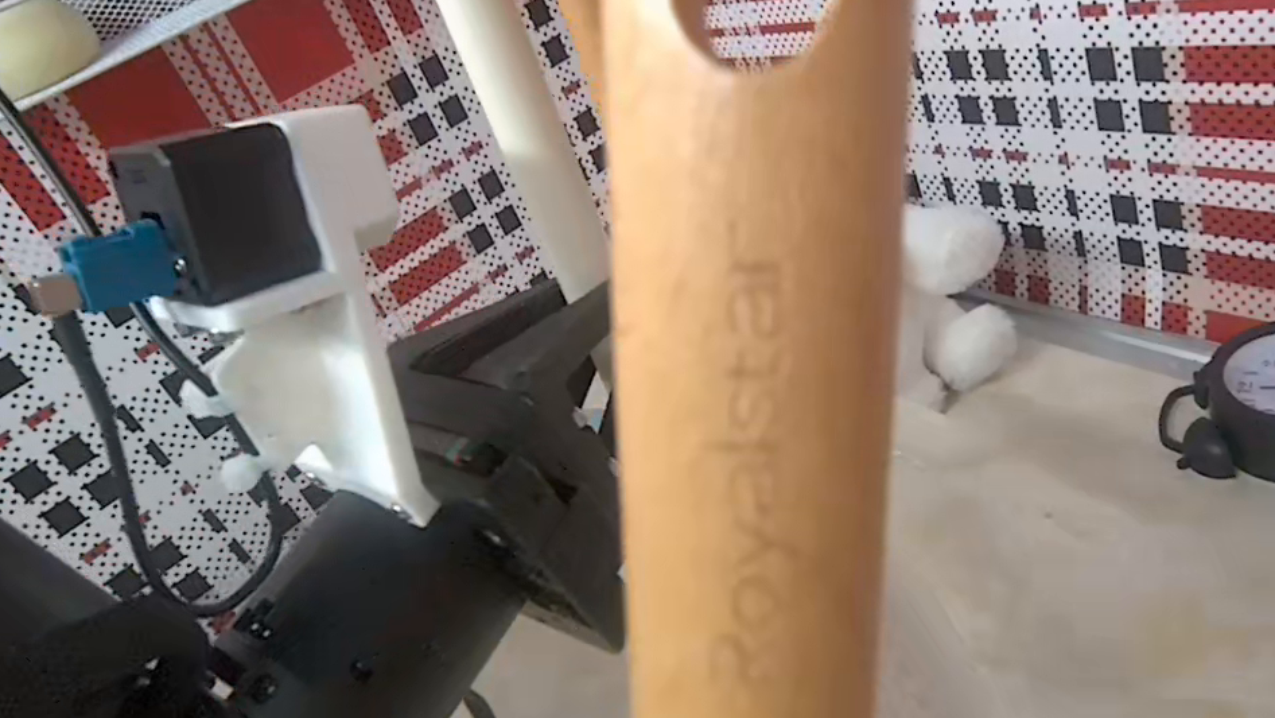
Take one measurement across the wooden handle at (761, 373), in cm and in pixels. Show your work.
Physical size ≈ 1.8 cm
Opposite edges: (618, 373), (890, 373)
Size in the image = 890 − 618 = 272 px
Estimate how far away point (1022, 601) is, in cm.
48.8
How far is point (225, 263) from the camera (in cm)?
18.3
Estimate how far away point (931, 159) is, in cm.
73.1
